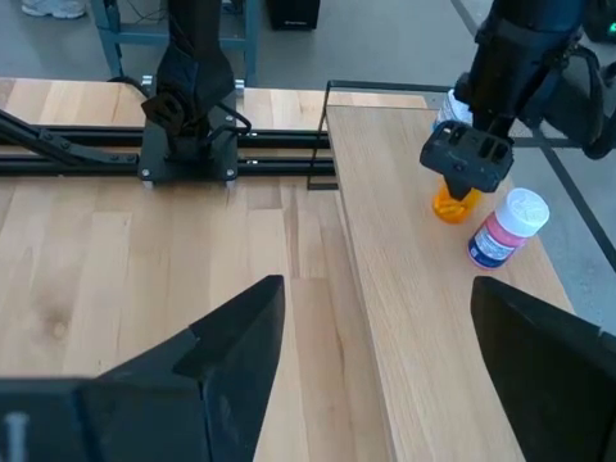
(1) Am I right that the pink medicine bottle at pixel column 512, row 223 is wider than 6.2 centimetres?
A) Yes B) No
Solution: B
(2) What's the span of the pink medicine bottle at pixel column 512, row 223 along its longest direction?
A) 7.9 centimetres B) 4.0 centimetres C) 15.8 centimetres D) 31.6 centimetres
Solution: A
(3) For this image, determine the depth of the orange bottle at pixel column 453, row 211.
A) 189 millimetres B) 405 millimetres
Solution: B
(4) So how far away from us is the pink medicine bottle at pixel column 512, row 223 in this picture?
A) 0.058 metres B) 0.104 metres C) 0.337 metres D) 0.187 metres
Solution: C
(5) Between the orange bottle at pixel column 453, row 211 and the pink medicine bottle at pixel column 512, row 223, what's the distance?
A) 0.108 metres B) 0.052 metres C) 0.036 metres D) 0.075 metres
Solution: D
